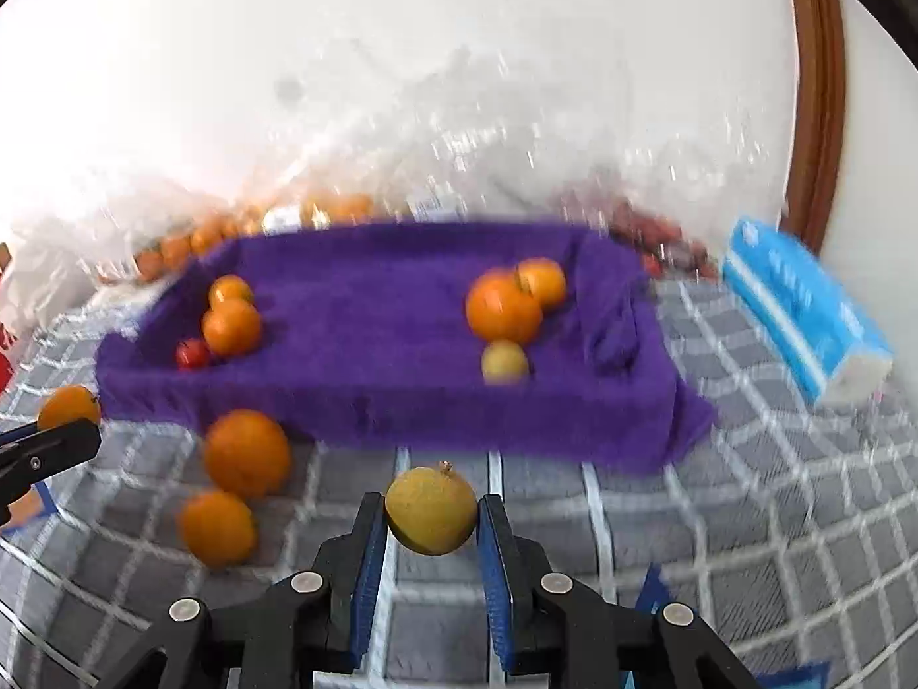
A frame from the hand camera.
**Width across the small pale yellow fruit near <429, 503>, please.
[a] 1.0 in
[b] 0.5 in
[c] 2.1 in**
a

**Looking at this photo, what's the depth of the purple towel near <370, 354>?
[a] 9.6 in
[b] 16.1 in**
a

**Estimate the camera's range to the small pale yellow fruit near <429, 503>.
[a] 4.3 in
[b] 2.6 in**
a

